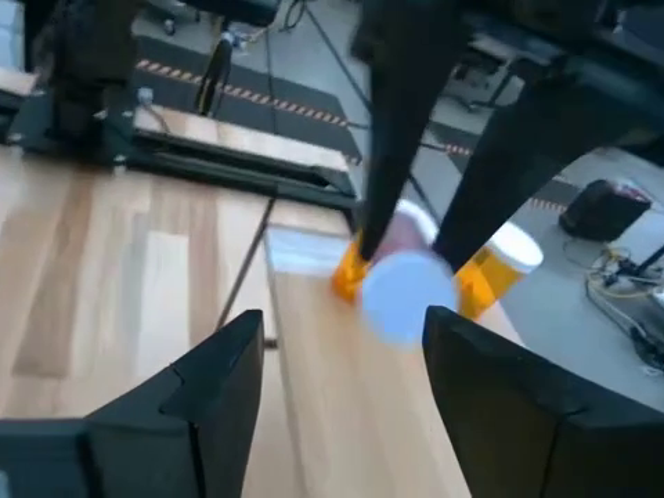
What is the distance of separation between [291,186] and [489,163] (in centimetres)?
49.4

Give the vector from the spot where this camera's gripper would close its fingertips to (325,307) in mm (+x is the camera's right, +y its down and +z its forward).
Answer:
(-8, 19, 180)

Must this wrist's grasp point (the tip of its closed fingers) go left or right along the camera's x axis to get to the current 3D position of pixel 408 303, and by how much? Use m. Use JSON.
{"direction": "right", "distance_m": 0.019}

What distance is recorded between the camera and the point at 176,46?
275.7 cm

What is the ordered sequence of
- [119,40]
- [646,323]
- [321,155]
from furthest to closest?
[646,323]
[321,155]
[119,40]

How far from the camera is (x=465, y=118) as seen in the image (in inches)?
169.18

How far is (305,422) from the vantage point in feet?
0.734

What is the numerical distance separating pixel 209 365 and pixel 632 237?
3958mm

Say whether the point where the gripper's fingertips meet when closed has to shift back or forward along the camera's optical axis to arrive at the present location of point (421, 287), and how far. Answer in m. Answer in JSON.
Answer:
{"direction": "forward", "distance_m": 0.019}

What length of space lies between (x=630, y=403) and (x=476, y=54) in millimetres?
119

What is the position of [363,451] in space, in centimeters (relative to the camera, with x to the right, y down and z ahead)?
(1.5, 10.2, 22.6)

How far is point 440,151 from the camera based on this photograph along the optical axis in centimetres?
344.3

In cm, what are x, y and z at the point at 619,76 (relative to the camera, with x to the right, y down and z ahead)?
(8.5, -5.1, 13.8)

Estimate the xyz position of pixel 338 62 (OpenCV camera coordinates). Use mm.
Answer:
(50, -1650, 3977)

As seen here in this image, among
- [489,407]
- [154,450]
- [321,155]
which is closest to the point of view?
[154,450]

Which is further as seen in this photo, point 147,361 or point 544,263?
point 544,263

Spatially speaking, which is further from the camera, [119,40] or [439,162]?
[439,162]

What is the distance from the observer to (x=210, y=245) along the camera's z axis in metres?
0.500

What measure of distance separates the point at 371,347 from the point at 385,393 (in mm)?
31

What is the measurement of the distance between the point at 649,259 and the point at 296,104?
8.172 feet

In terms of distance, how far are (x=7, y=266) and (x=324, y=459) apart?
335mm

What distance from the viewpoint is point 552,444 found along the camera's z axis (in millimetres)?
61

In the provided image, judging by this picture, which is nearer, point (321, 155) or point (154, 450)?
point (154, 450)

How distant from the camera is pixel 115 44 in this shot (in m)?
0.425

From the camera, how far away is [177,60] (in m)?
2.614

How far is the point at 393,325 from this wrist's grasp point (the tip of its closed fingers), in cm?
2.8

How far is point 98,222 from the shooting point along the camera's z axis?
1.491 ft
